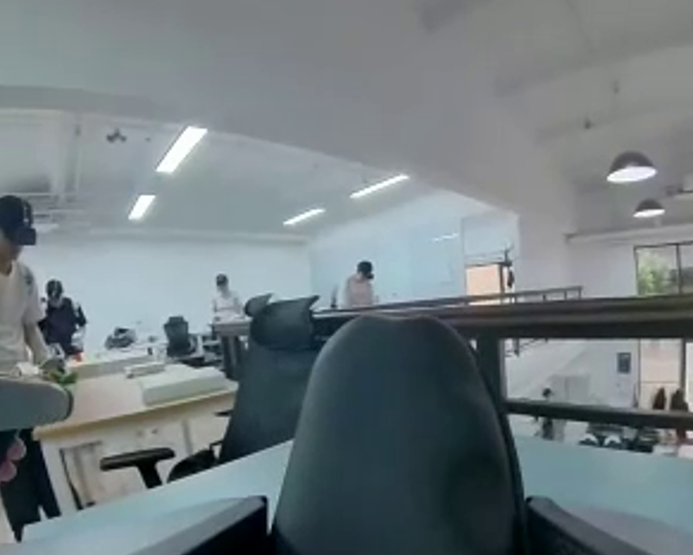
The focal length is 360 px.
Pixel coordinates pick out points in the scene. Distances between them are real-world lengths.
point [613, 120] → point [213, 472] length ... 5620 mm
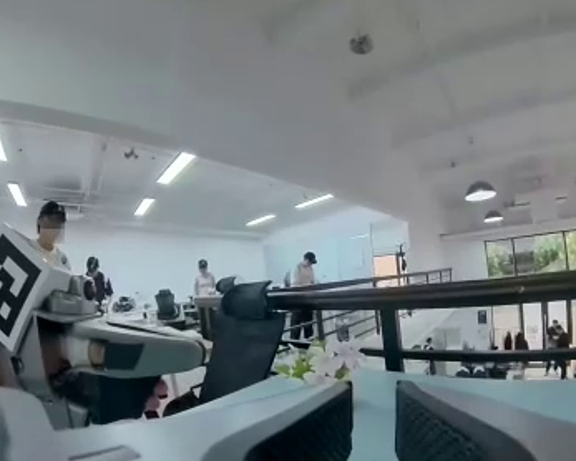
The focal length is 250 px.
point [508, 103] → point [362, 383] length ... 4465 mm
